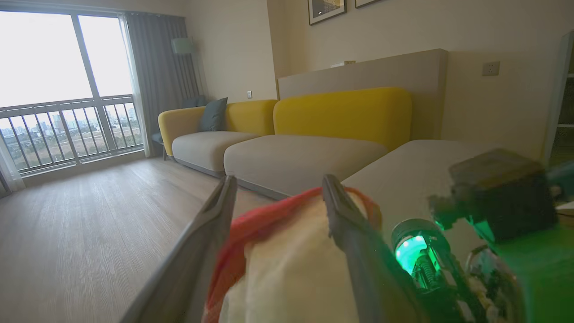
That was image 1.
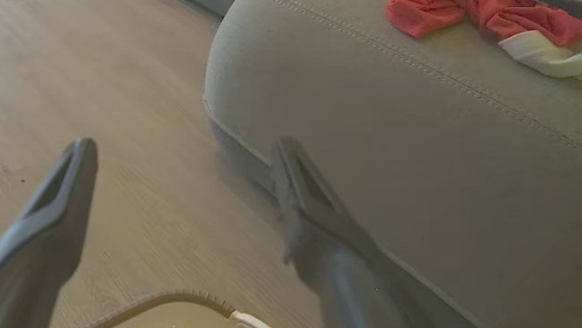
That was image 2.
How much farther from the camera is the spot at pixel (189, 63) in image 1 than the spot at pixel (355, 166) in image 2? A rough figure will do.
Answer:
2.9 m
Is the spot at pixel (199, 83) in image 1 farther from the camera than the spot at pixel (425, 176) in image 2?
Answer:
yes
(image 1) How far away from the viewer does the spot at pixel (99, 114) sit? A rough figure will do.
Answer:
3.0 m
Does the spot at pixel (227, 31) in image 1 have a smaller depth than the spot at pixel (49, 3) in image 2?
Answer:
no
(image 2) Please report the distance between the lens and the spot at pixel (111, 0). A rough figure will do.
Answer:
1.2 m
